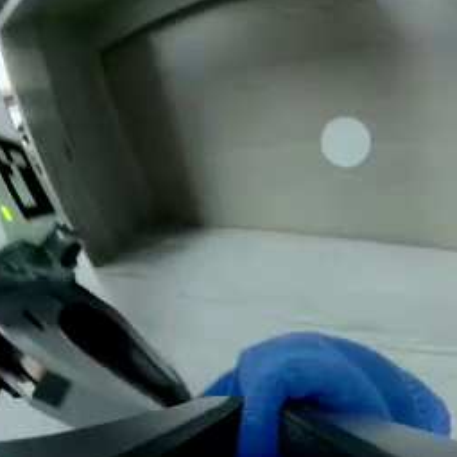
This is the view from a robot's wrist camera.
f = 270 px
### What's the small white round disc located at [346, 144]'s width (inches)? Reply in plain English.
Width-wise, the small white round disc located at [346, 144] comes in at 1.9 in.

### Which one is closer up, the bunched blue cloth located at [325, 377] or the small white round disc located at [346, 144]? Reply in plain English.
Looking at the bunched blue cloth located at [325, 377] and the small white round disc located at [346, 144], the camera sits closer to the bunched blue cloth.

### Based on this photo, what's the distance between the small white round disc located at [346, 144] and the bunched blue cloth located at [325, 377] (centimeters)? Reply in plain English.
The small white round disc located at [346, 144] and the bunched blue cloth located at [325, 377] are 23.1 cm apart.

